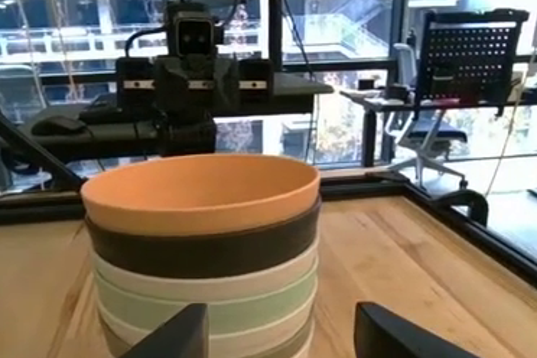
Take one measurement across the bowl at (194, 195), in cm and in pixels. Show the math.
Real size ≈ 12.9 cm
Edge pixels: (85, 203), (318, 186)
Apparent size = √((318 - 85)² + (203 - 186)²) = 234 px
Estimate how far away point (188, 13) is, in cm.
55.5
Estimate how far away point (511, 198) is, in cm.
350.6
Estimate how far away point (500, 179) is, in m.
3.718
